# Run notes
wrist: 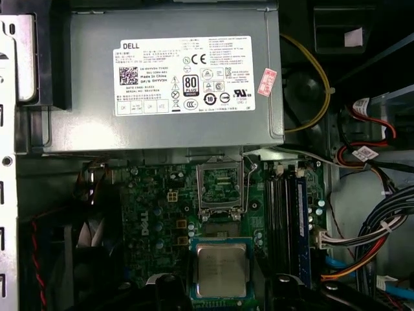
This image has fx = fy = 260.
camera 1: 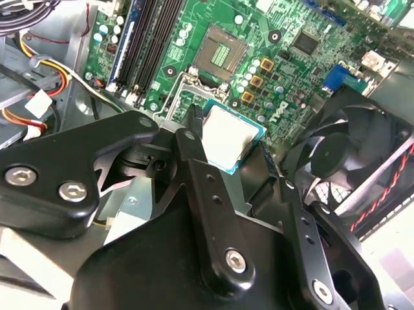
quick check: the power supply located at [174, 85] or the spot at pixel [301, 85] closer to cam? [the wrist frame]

The power supply located at [174, 85] is closest.

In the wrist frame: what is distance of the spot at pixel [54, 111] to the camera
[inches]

The depth is 5.4in.

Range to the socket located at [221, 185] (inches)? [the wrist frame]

Depth: 11.2in.

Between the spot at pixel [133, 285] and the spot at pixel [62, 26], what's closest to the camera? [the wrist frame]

the spot at pixel [133, 285]

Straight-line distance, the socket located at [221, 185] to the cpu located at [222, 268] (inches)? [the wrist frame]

About 5.4in, straight-line.

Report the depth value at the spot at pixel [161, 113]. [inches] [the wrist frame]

The spot at pixel [161, 113] sits about 5.6in away.

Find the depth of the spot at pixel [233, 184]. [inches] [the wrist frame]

It's roughly 11.2in from the lens.

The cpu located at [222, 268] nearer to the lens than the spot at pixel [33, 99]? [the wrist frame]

No.

